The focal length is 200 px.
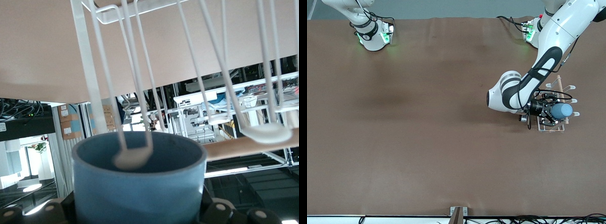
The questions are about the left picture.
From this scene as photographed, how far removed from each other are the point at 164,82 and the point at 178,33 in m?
0.441

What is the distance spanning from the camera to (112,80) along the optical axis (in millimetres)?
586

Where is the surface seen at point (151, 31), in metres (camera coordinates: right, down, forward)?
(0.004, -0.127, 0.313)

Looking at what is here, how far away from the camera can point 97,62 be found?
408mm

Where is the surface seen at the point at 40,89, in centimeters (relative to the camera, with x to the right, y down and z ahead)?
(-29.0, -6.1, 53.3)

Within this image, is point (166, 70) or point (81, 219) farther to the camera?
point (166, 70)

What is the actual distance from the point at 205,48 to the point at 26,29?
35.3cm

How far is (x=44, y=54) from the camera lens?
324 millimetres

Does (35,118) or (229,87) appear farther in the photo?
(35,118)

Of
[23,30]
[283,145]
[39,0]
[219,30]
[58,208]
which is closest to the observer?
[58,208]

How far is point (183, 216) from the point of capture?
0.294 feet

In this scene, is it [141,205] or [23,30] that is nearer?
[141,205]

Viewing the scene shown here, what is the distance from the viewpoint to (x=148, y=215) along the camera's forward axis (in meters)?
0.083

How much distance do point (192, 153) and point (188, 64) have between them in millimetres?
483

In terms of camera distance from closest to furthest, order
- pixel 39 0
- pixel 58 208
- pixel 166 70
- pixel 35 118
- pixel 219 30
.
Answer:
pixel 58 208, pixel 39 0, pixel 219 30, pixel 166 70, pixel 35 118

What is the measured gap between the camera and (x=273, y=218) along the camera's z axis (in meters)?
0.096

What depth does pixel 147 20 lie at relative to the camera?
274 mm

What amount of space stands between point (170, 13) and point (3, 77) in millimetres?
344

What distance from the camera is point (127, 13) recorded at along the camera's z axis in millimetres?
219

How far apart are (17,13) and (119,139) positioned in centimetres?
18.5

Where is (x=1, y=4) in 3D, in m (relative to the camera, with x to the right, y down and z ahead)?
(-0.142, -0.103, 0.195)

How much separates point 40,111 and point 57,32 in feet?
2.142

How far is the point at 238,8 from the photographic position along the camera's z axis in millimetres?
289
